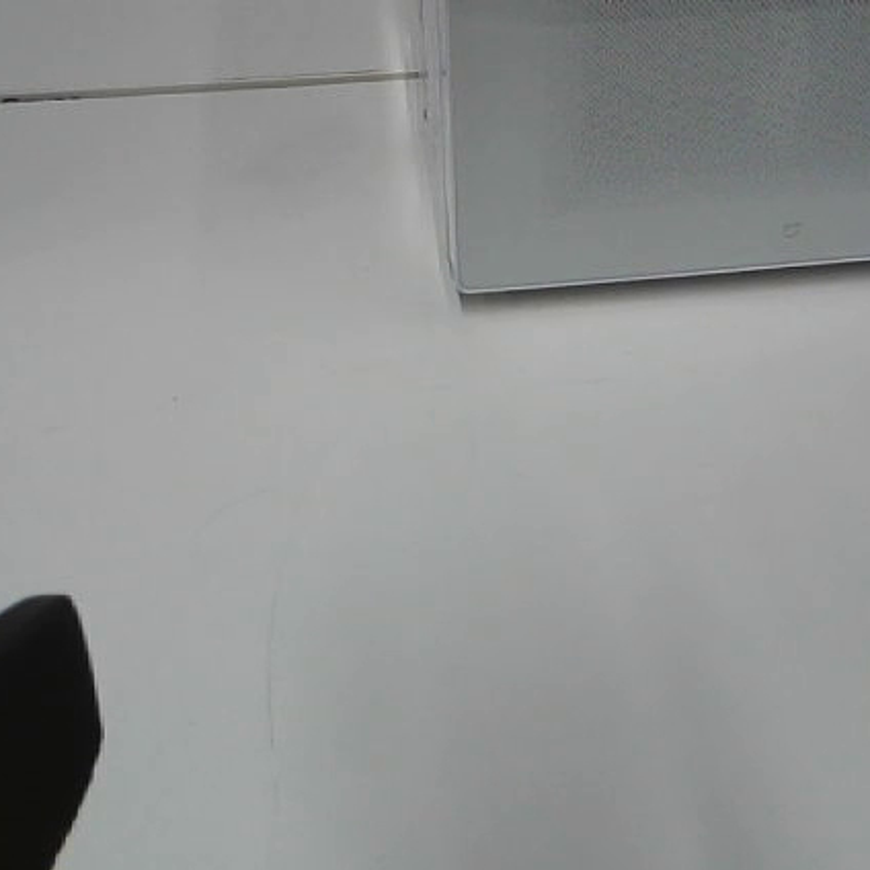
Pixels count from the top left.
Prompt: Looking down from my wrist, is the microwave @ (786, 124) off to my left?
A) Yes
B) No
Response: B

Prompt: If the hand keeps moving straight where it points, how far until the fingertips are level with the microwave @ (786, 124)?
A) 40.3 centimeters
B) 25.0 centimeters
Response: A

